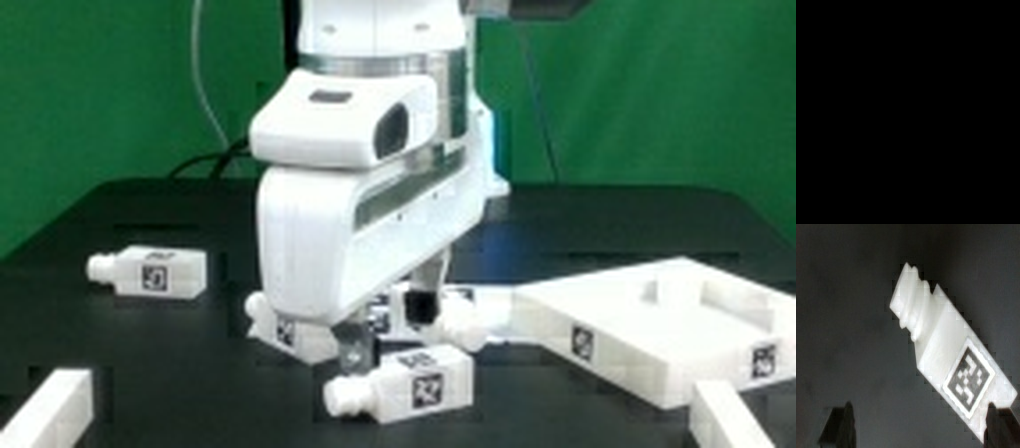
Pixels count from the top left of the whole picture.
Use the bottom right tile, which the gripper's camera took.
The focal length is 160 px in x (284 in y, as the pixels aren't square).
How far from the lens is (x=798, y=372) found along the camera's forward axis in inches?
5.03

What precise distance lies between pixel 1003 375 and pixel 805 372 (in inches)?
5.83

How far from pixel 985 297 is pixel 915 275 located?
0.061m

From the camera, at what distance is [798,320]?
12.0 cm

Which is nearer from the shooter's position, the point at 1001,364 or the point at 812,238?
the point at 812,238

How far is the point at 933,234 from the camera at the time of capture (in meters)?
0.114

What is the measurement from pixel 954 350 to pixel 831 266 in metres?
0.092

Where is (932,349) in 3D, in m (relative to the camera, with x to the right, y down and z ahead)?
(0.014, 0.005, 0.097)

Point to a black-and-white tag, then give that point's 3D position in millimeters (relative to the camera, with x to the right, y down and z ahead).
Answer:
[968,376], at (38, 15, 102)

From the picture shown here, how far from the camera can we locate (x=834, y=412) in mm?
75

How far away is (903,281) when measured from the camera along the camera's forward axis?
0.098 m

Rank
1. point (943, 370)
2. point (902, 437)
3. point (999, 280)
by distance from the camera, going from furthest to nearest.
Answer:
1. point (902, 437)
2. point (999, 280)
3. point (943, 370)

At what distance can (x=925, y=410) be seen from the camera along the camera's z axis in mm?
141

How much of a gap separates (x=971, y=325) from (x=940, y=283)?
0.033m

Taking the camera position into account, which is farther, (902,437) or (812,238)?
(902,437)

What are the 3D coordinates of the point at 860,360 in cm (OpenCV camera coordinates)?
(-4.0, 1.2, 12.9)

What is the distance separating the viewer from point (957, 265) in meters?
0.119

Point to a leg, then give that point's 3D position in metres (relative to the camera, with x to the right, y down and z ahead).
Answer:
(936, 324), at (0.016, -0.003, 0.095)

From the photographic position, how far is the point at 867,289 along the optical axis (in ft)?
0.389
